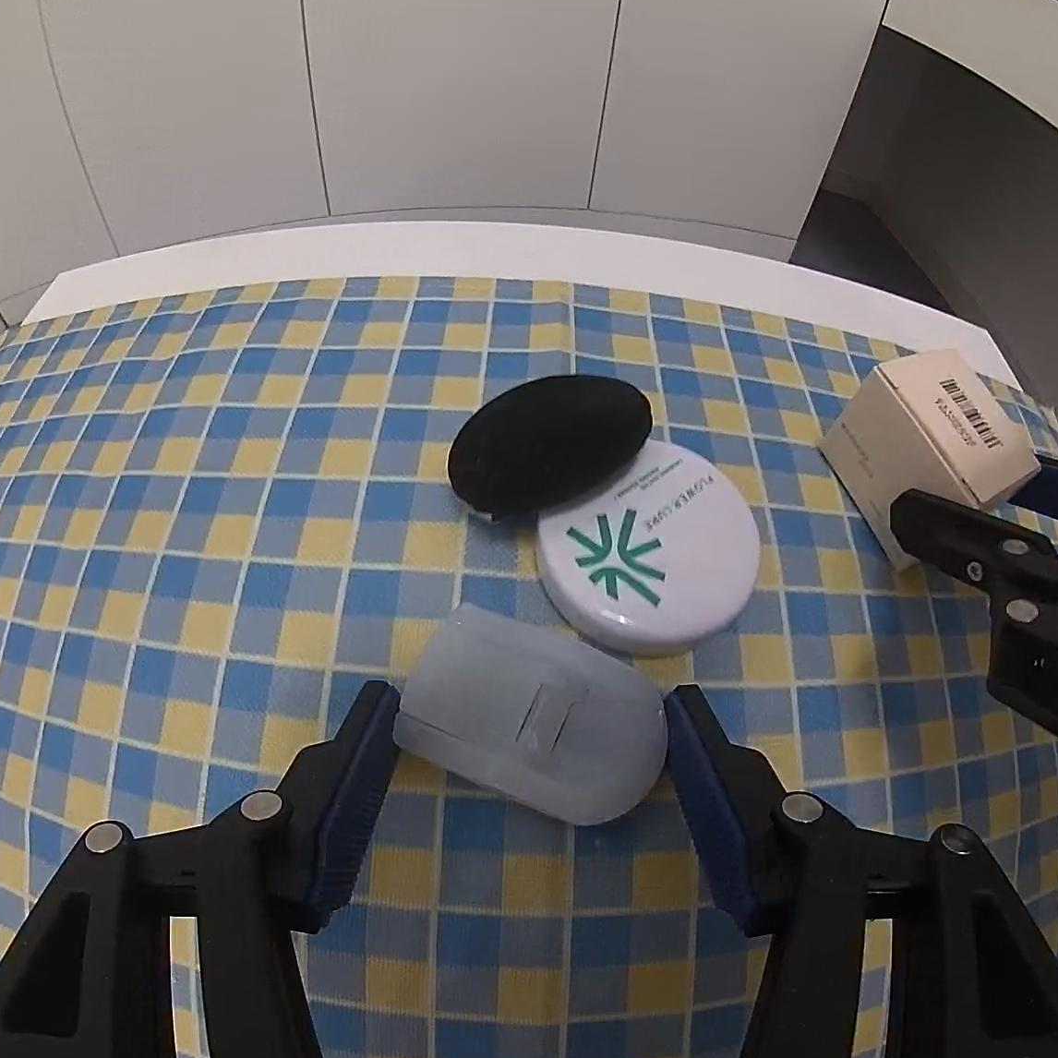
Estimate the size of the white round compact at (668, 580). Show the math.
Real size: about 4.1 cm
Opposite edges: (604, 487), (706, 634)
Apparent size = sqrt((706 - 604)^2 + (634 - 487)^2) = 179 px
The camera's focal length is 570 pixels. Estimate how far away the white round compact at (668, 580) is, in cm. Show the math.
Distance from the camera = focal length * real size / apparent size = 570 * 4.1 / 179 = 13.1 cm
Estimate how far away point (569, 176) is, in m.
0.83
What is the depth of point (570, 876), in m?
0.11
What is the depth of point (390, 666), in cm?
12.7
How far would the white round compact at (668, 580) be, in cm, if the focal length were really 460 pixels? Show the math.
Distance from the camera = focal length * real size / apparent size = 460 * 4.1 / 179 = 10.5 cm
